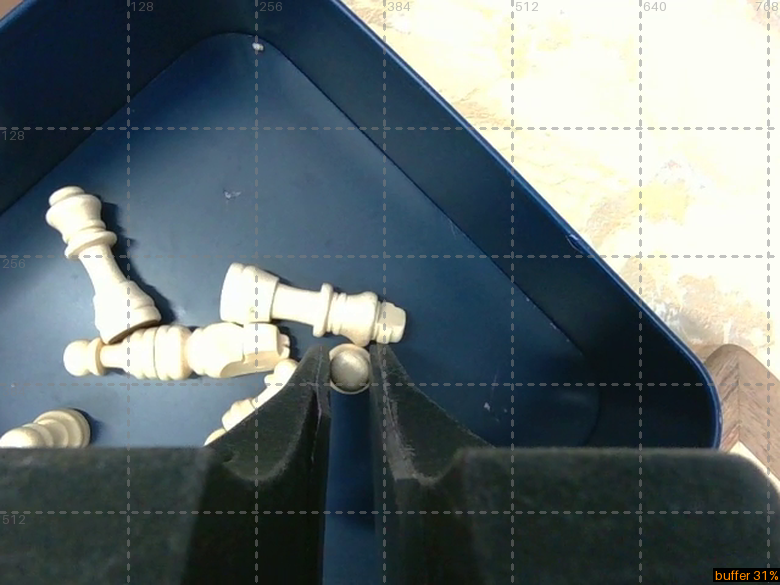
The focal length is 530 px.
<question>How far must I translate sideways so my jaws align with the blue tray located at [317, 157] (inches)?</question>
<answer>left 0.4</answer>
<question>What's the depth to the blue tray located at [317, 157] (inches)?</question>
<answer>6.9</answer>
